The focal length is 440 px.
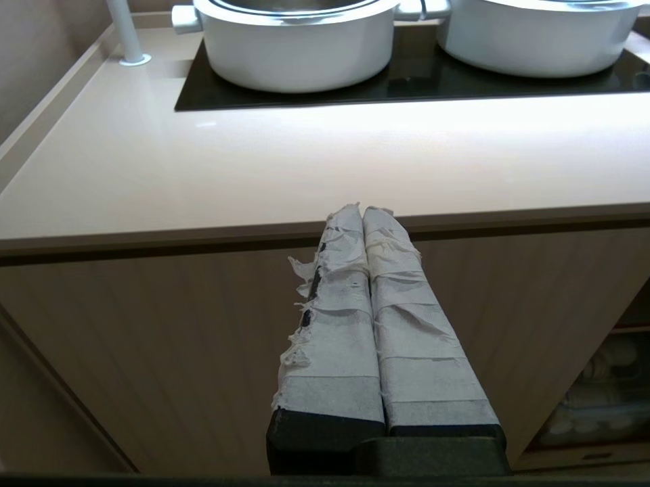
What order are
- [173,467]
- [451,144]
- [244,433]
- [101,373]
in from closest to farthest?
[451,144] → [101,373] → [244,433] → [173,467]

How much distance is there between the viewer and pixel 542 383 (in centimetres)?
76.8

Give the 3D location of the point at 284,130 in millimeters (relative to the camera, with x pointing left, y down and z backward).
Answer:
(58, -162, -636)

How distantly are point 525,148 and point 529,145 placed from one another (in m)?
0.01

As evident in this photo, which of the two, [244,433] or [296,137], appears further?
[244,433]

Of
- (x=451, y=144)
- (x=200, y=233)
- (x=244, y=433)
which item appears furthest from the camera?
(x=244, y=433)

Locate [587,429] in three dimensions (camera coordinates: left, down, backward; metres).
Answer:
(-0.666, 0.472, -1.102)

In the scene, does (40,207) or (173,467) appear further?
(173,467)

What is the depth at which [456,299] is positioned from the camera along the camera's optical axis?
0.59 metres

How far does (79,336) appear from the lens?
59.0 cm

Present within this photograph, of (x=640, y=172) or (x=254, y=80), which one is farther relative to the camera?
(x=254, y=80)

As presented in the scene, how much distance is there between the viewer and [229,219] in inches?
19.17

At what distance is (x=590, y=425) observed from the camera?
1.09m

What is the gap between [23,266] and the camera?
498mm

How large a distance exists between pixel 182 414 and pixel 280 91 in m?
0.57

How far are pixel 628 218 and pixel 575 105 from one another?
0.778 feet

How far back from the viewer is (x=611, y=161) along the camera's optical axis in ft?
1.85

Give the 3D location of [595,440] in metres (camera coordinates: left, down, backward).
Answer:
(-0.708, 0.516, -1.135)

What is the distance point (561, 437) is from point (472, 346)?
0.68 meters

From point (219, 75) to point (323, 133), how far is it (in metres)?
0.27

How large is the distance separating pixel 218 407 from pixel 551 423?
2.712 feet

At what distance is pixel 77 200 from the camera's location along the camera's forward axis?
20.53 inches

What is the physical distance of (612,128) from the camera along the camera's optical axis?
0.63 m
